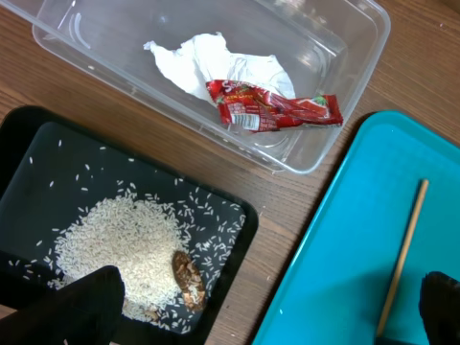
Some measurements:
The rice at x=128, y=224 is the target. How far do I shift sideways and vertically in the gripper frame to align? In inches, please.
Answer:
6.4 in left, 5.2 in down
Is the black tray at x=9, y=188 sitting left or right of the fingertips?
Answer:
left
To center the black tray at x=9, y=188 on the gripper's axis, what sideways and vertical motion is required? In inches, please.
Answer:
11.0 in left, 3.4 in down
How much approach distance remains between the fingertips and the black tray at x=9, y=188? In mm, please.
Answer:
around 214 mm
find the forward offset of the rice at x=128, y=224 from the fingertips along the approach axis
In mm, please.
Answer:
around 216 mm
